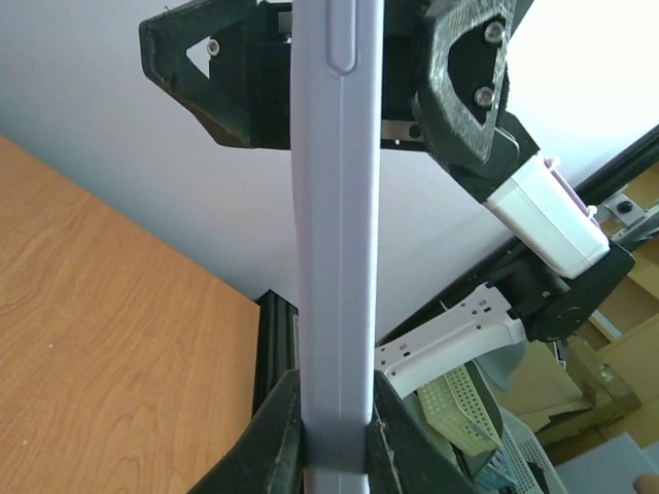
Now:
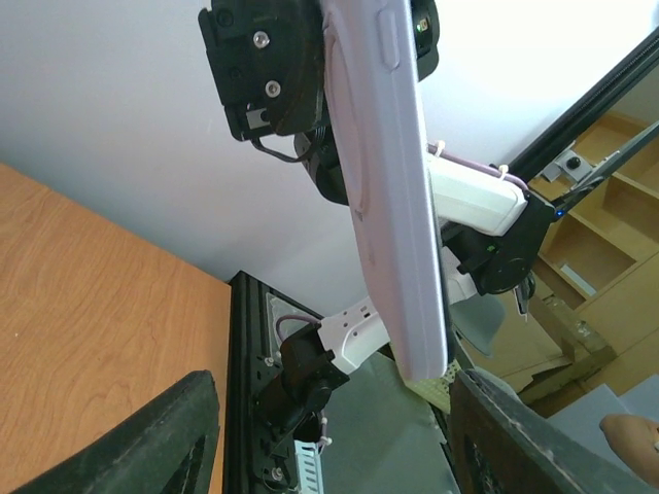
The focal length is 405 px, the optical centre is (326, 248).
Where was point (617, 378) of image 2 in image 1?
[640, 428]
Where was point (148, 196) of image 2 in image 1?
[186, 208]
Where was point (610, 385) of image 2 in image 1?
[632, 435]
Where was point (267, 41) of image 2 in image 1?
moved
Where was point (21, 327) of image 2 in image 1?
[55, 338]
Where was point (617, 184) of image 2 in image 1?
hidden
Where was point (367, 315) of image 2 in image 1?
[406, 354]
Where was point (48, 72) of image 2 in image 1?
[104, 81]
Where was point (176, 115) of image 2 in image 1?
hidden
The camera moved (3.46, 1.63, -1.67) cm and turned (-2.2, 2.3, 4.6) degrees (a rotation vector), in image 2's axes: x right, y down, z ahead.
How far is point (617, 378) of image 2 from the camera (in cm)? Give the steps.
In image 1: (640, 428)
Lens distortion: small
Corrected for the turn = (640, 428) rotated by (2.2, -2.3, -4.6) degrees = (623, 381)
Parallax in x = 623 − 617 = 6 px, too small to triangulate
Depth by eye ≈ 279.8 cm
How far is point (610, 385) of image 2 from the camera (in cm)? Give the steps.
In image 1: (632, 435)
Lens distortion: small
Corrected for the turn = (632, 435) rotated by (2.2, -2.3, -4.6) degrees = (615, 388)
Parallax in x = 615 − 610 = 5 px, too small to triangulate
Depth by eye ≈ 280.7 cm
